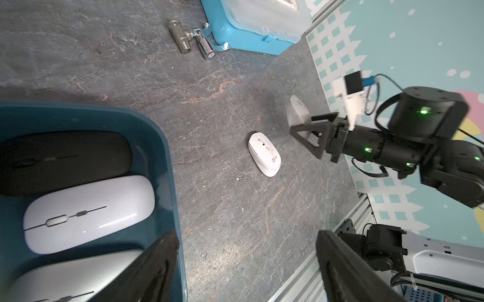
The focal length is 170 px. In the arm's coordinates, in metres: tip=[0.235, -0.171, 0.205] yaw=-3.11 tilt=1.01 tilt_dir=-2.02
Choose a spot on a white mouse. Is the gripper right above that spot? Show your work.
White mouse: at (78, 214)
Going straight down, the gripper lands at: (163, 228)
Gap right in the image ≈ -0.092 m
Gap up in the image ≈ 0.016 m
Image right, in the arm's axes = (cos(yaw), sin(yaw)) = (cos(-3.11), sin(-3.11)) = (-1.000, -0.032)
Image up, in the arm's axes = (-sin(yaw), cos(yaw)) = (0.032, -1.000)
Move = gap right × image right + gap up × image up = -0.092 × (-1.000, -0.032) + 0.016 × (0.032, -1.000) = (0.093, -0.013) m
Goal = tip + move = (0.235, -0.171) + (0.093, -0.013) = (0.328, -0.184) m
Length of the move = √(0.093² + (-0.013)²) = 0.094 m
Lined up (within 0.02 m)? 0.094 ≥ 0.02, so no
